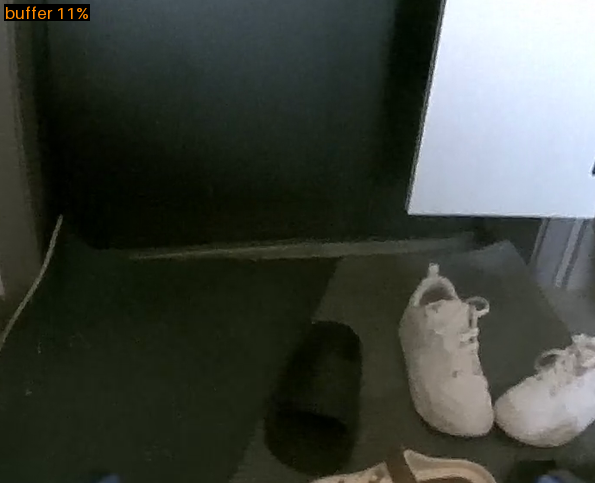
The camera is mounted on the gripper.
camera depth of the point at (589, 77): 961 millimeters
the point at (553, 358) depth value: 889 millimeters
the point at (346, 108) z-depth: 1139 millimeters
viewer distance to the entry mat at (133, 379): 889 millimeters
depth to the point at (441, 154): 997 millimeters
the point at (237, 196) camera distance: 1175 millimeters
